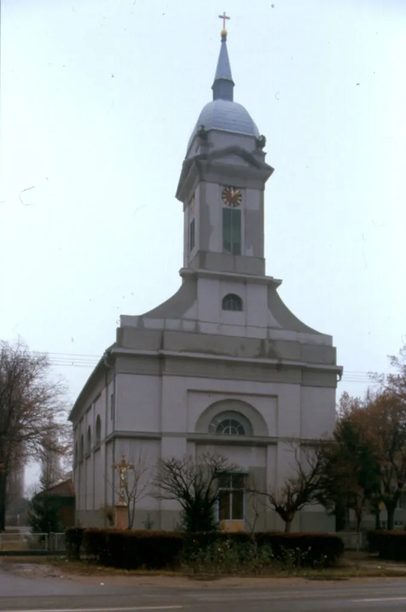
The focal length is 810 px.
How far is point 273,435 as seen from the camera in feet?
131

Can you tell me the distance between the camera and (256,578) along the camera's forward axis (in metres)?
21.7

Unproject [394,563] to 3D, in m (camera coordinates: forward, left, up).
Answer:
(29.64, -7.02, -9.40)

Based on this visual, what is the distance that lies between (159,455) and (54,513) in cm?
1008

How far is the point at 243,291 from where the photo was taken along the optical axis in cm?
4172

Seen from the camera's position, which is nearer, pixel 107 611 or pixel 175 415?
pixel 107 611

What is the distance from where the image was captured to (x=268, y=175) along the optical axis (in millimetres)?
43406

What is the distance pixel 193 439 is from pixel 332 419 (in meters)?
7.56

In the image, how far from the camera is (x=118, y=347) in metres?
38.3

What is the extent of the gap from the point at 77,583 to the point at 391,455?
71.4 ft

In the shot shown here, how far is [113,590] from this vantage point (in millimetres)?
18188

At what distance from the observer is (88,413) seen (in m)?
51.7

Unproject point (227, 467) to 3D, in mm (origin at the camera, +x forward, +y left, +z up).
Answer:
(37938, -1159, -7556)

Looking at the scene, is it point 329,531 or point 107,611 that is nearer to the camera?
point 107,611

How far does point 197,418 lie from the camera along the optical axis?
128 ft

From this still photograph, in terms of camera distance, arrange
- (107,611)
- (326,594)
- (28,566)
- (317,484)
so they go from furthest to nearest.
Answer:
(317,484)
(28,566)
(326,594)
(107,611)

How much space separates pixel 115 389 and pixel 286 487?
9216mm

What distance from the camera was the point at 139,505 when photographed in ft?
122

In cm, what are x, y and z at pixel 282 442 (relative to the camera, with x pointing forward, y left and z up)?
(3981, -388, -670)

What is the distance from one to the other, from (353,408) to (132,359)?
61.5 ft

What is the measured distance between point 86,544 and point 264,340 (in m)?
15.4

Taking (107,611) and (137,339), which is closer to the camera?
(107,611)

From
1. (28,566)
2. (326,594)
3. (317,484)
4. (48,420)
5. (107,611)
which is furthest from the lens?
(48,420)
